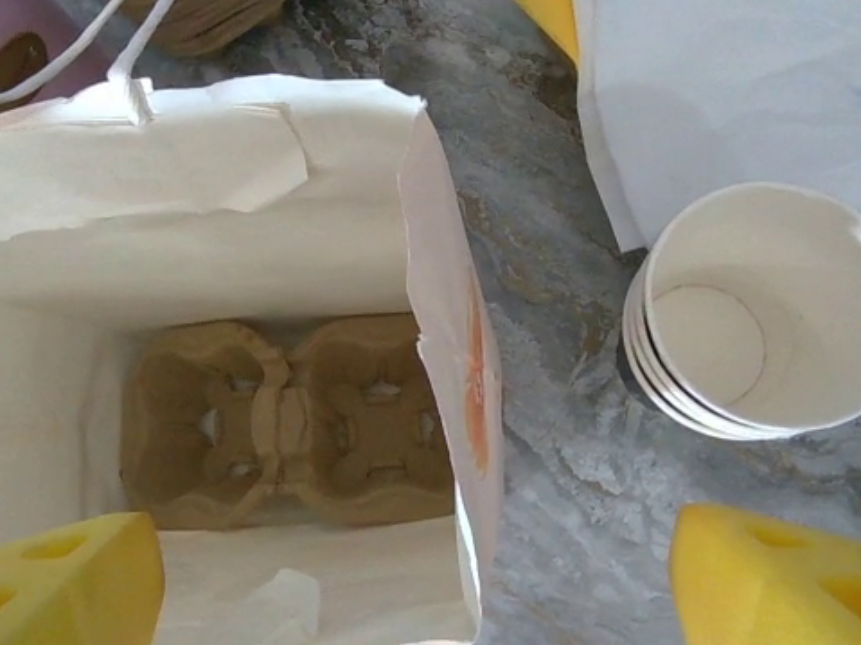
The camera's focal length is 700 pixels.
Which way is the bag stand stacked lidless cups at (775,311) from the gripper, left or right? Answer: My answer: right.
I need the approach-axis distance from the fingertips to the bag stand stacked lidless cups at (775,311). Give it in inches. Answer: Approx. 8.3 in.
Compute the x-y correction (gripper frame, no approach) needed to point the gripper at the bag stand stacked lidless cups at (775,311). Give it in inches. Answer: The gripper should go 6.6 in right and 3.0 in down.
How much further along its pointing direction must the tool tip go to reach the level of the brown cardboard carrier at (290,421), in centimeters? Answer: About 21.7 cm, forward only.
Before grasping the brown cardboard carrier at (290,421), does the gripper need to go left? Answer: yes
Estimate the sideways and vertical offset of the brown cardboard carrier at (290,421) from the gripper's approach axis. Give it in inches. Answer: To line the gripper up with the brown cardboard carrier at (290,421) in its own frame, it should move 2.3 in left and 5.6 in down.
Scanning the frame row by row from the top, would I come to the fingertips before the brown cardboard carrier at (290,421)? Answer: No.
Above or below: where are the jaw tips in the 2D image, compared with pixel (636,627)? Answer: In the 2D image, the jaw tips are above pixel (636,627).
